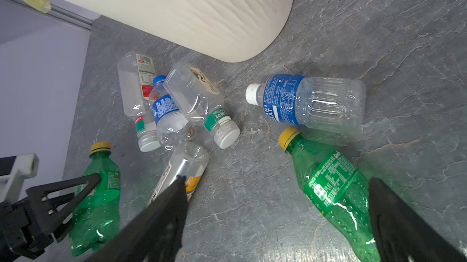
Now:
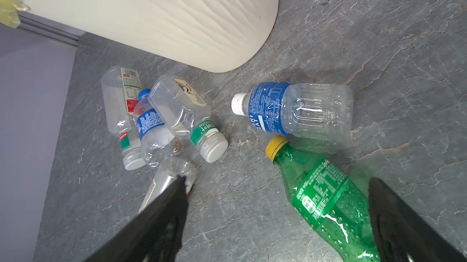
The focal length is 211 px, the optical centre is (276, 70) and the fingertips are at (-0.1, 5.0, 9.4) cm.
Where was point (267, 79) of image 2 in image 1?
[280, 71]
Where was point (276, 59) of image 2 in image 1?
[290, 52]
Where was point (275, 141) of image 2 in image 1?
[288, 131]
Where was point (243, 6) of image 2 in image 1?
out of view
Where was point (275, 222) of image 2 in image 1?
[285, 207]
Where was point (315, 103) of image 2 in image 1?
[330, 96]
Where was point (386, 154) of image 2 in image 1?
[396, 149]
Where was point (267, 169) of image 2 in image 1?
[278, 158]
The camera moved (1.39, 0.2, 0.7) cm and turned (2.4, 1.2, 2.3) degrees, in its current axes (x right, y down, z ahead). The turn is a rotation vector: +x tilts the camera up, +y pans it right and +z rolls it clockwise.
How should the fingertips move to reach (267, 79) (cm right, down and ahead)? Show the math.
In image 1: (280, 71)
Lens distortion: small
With the camera's turn undone = (280, 71) rotated by (-2.4, -1.2, -2.3) degrees = (276, 80)
Parallax in x = 276 - 267 = 9 px, too small to triangulate
Estimated depth ≈ 34.2 cm
Right of the camera ≈ -1.5 cm
Down from the camera ≈ 1.3 cm
Offset = (right, down, depth) - fingertips = (-1.5, 1.3, 34.2) - (-0.1, 5.0, 9.4) = (-1.4, -3.7, 24.8) cm
Between the fingers? no
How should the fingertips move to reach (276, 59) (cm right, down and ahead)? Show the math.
In image 1: (290, 52)
Lens distortion: small
With the camera's turn undone = (290, 52) rotated by (-2.4, -1.2, -2.3) degrees = (285, 60)
Parallax in x = 285 - 276 = 9 px, too small to triangulate
Estimated depth ≈ 34.5 cm
Right of the camera = (x - centre x) * depth / focal length = (276 - 276) * 34.5 / 211 = 0.0 cm
Down from the camera = (y - centre y) * depth / focal length = (59 - 70) * 34.5 / 211 = -1.8 cm
Offset = (right, down, depth) - fingertips = (0.0, -1.8, 34.5) - (-0.1, 5.0, 9.4) = (0.1, -6.8, 25.1) cm
Between the fingers? no
